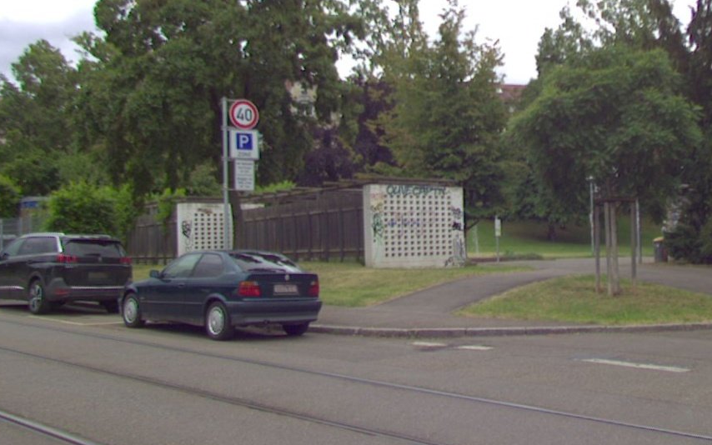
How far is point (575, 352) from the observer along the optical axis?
11.4 m

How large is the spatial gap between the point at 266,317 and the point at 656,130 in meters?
7.54

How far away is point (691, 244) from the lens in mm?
23232

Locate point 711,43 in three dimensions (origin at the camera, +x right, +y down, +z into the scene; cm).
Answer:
(1024, -501, 2274)

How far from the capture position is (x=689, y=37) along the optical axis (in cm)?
2307

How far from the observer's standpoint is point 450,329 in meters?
14.0

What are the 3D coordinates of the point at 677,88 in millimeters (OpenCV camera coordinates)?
(6229, -2528, 15398)

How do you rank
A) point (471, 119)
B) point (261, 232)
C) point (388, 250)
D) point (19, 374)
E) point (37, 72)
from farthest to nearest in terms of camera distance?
point (37, 72) > point (471, 119) > point (261, 232) > point (388, 250) > point (19, 374)

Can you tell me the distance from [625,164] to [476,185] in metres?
19.9

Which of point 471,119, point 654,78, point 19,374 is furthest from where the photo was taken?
point 471,119

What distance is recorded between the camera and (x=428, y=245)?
86.7 ft

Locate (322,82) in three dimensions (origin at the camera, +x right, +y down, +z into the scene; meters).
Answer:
(-0.79, -3.36, 20.78)

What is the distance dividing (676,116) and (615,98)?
4.14 ft

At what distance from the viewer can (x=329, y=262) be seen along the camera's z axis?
89.6 feet

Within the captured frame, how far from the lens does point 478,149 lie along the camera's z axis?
1438 inches

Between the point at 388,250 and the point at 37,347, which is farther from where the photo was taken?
the point at 388,250

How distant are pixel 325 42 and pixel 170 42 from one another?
4.57 metres

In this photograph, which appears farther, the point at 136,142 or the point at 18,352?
the point at 136,142

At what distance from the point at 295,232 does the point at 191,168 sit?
7.14m

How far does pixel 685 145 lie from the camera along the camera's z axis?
14.8 meters

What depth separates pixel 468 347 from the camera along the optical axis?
12.9 metres

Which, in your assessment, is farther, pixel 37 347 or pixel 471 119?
pixel 471 119

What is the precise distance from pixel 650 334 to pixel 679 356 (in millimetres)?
1736
